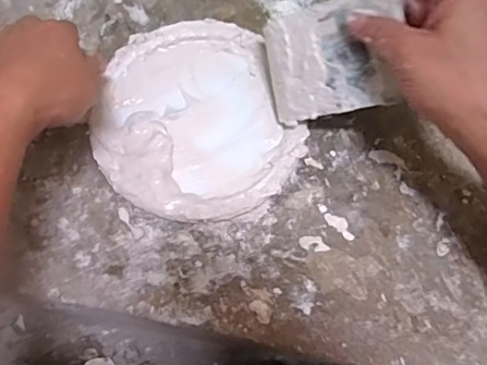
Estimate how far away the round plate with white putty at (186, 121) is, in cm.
42.4
